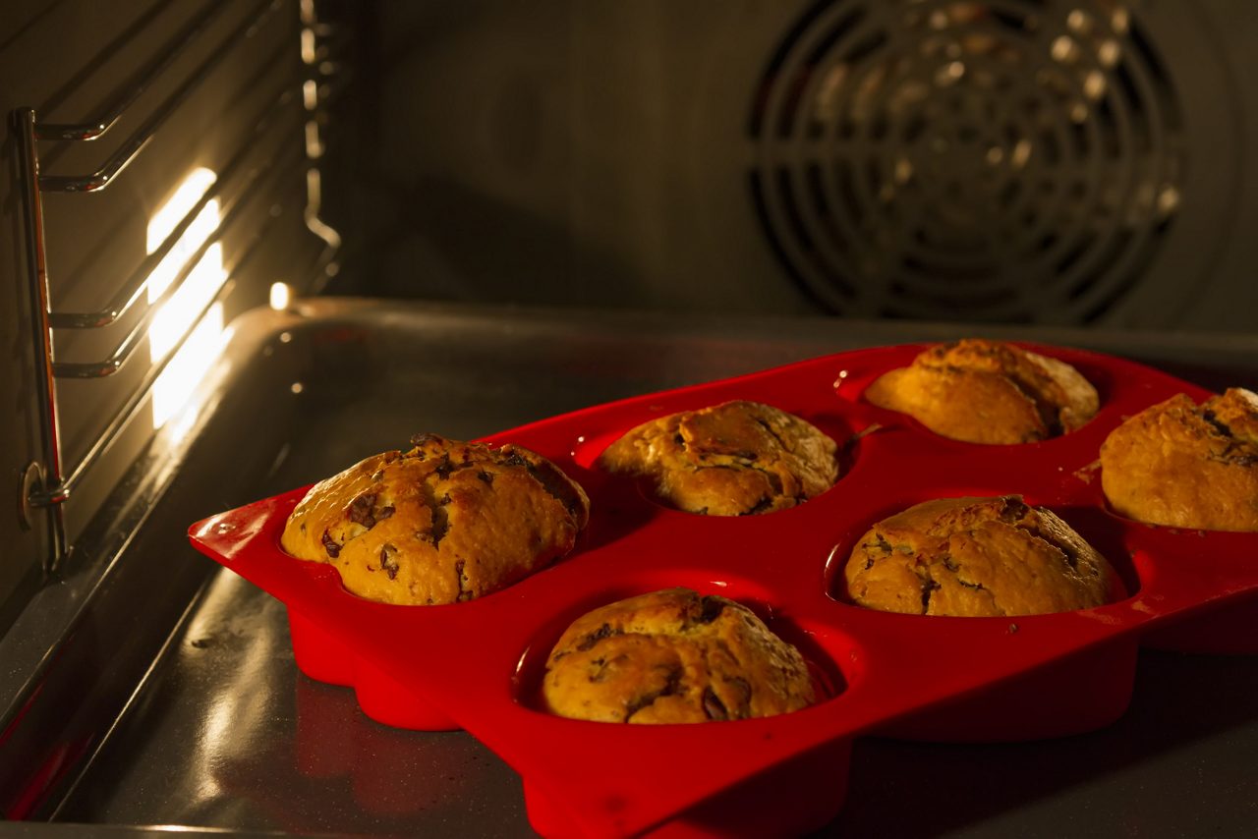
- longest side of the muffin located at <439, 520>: 8 cm
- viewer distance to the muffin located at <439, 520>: 54 cm
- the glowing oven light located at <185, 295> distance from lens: 66 cm
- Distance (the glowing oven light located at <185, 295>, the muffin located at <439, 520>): 16 cm
